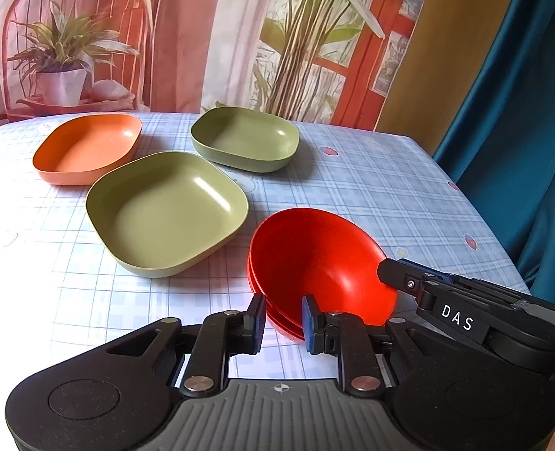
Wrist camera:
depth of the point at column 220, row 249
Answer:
The estimated depth of the point at column 220, row 249 from the camera is 0.271 metres.
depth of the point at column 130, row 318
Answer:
The estimated depth of the point at column 130, row 318 from the camera is 0.200 metres.
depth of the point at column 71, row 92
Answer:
The estimated depth of the point at column 71, row 92 from the camera is 0.446 metres.
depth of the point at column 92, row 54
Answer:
The estimated depth of the point at column 92, row 54 from the camera is 0.407 metres.
